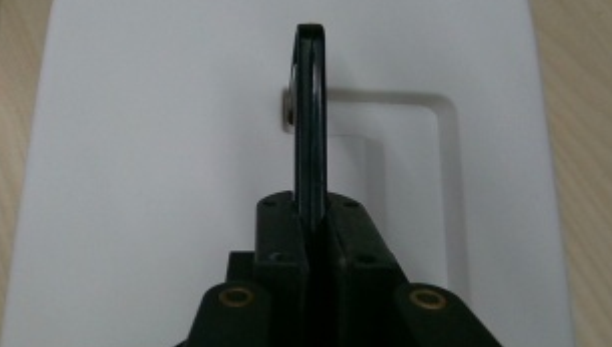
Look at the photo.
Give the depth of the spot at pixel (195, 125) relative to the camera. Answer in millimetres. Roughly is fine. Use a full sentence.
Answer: In this image, the depth of the spot at pixel (195, 125) is roughly 126 millimetres.
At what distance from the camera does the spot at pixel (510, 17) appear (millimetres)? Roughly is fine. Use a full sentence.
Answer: The image puts the spot at pixel (510, 17) at a depth of 152 millimetres.
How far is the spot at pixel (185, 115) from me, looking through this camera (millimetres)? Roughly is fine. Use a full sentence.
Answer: The image puts the spot at pixel (185, 115) at a depth of 127 millimetres.
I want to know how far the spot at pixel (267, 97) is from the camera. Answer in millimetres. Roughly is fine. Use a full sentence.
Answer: Along the camera's viewing axis, the spot at pixel (267, 97) is 134 millimetres out.
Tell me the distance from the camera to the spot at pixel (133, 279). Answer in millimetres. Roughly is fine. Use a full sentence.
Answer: The z-distance from the camera to the spot at pixel (133, 279) is 109 millimetres.
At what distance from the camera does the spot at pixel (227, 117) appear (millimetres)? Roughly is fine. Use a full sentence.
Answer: From the lens, the spot at pixel (227, 117) is about 129 millimetres away.
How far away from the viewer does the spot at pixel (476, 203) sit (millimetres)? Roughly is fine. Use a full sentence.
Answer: The spot at pixel (476, 203) is at a depth of 136 millimetres.
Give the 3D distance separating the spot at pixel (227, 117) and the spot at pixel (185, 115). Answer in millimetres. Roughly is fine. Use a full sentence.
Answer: The real-world distance between the spot at pixel (227, 117) and the spot at pixel (185, 115) is approximately 12 millimetres.
